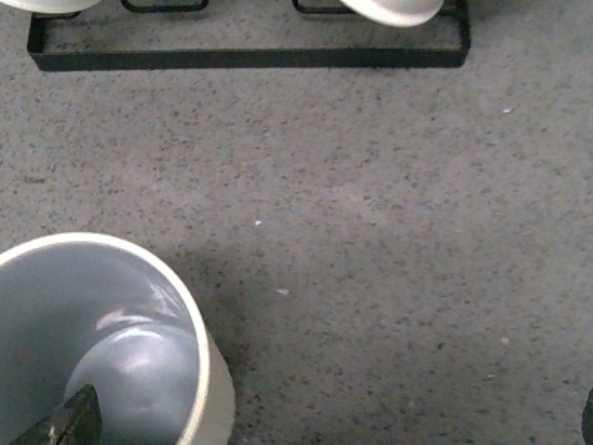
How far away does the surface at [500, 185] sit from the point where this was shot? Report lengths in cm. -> approx. 28.5 cm
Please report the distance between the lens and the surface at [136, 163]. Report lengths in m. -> approx. 0.289 m
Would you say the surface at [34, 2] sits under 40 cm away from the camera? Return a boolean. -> true
